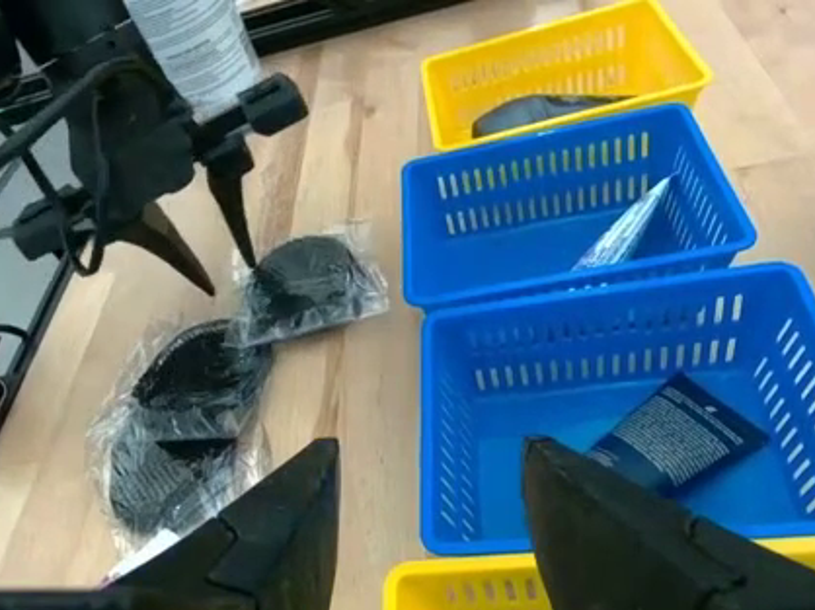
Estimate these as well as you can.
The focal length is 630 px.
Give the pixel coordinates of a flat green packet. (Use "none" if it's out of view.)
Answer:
none
Give a pixel on a dark packet, and its distance along the optical axis in cm. (Use "none" if it's out of view.)
Answer:
(677, 433), 26.2 centimetres
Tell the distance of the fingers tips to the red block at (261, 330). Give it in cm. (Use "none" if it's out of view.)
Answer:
none
